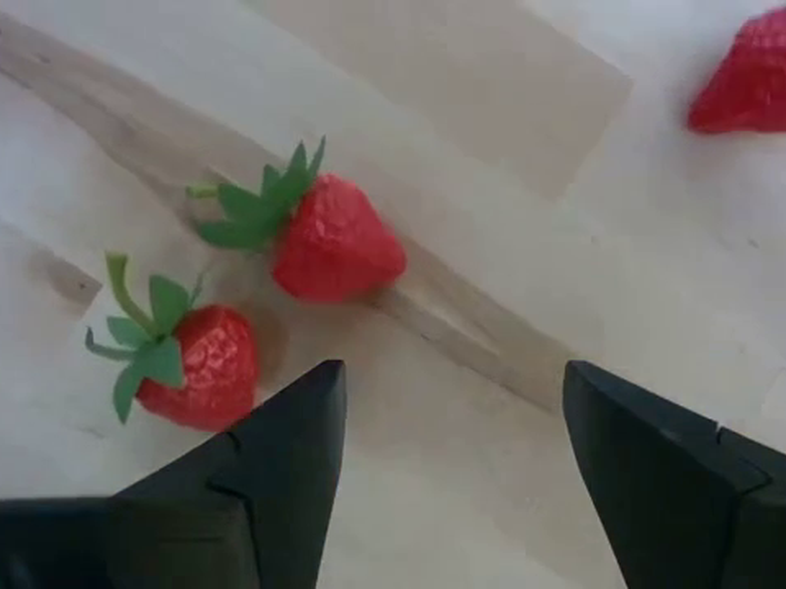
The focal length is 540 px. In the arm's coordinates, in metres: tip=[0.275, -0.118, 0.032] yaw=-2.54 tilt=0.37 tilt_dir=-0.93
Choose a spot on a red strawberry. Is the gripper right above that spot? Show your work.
Red strawberry: pixel (339, 251)
Where the gripper would land: (458, 357)
Offset right in the image ≈ -0.029 m
Offset up in the image ≈ 0.028 m
Image right, in the arm's axes = (cos(yaw), sin(yaw)) = (cos(-2.54), sin(-2.54)) = (-0.824, -0.566)
Image up, in the arm's axes = (-sin(yaw), cos(yaw)) = (0.566, -0.824)
Move = offset right × image right + offset up × image up = -0.029 × (-0.824, -0.566) + 0.028 × (0.566, -0.824) = (0.040, -0.007) m
Target = tip + move = (0.275, -0.118) + (0.040, -0.007) = (0.315, -0.125) m
Length of the move = √(0.040² + (-0.007)²) = 0.041 m
Lined up (within 0.02 m)? 0.041 ≥ 0.02, so no
